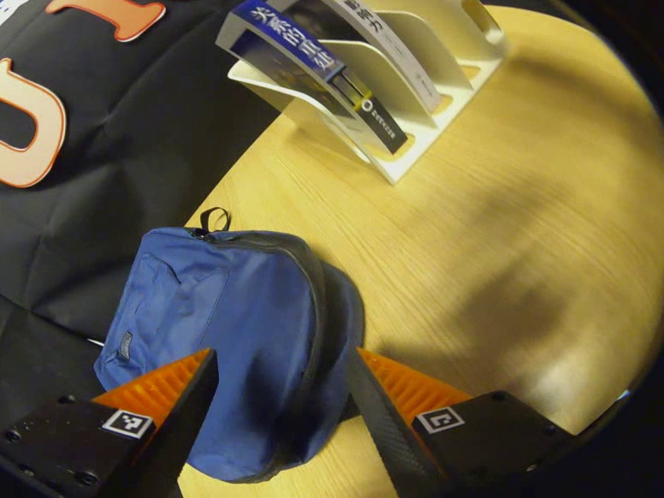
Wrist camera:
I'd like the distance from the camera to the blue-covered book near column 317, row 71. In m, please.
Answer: Roughly 0.187 metres from the viewpoint.
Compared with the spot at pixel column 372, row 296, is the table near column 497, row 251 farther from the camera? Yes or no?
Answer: no
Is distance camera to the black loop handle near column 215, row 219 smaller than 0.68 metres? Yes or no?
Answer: yes
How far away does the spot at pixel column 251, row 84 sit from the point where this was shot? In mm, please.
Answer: Looks like 266 millimetres.
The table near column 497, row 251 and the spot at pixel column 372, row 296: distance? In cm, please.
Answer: Approximately 11.2 centimetres.
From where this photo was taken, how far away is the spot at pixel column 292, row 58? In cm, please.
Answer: The spot at pixel column 292, row 58 sits about 17.9 centimetres away.
